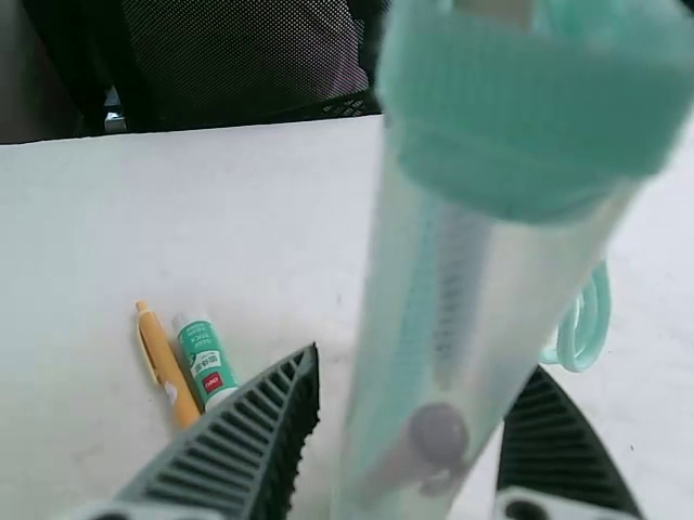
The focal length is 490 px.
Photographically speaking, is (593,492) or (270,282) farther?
(270,282)

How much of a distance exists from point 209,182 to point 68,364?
180 mm

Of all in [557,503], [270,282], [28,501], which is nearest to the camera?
[557,503]

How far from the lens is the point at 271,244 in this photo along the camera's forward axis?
0.345m

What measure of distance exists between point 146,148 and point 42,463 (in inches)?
11.34

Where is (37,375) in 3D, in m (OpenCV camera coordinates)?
(-0.174, 0.062, 0.275)

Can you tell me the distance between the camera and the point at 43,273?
33.4cm

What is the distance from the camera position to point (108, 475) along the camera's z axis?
0.762 ft

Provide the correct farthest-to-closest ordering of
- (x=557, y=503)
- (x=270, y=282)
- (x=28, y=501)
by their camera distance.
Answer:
(x=270, y=282) → (x=28, y=501) → (x=557, y=503)

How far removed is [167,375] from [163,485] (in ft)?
0.630

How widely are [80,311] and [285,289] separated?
0.420ft

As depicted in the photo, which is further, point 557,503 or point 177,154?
point 177,154

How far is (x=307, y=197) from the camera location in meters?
0.382

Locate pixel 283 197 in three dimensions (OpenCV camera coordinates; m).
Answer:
(-0.051, -0.052, 0.383)

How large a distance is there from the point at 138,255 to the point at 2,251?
0.331ft

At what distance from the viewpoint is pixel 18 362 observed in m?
0.282

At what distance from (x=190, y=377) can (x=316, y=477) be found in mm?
91

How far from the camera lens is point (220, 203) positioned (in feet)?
1.253

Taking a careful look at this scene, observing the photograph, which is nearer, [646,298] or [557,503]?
[557,503]

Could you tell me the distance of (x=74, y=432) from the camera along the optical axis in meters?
0.249

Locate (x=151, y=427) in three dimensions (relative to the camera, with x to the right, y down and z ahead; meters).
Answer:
(-0.100, 0.083, 0.249)

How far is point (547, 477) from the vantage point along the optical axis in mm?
79

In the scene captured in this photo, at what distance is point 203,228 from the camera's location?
1.183 ft
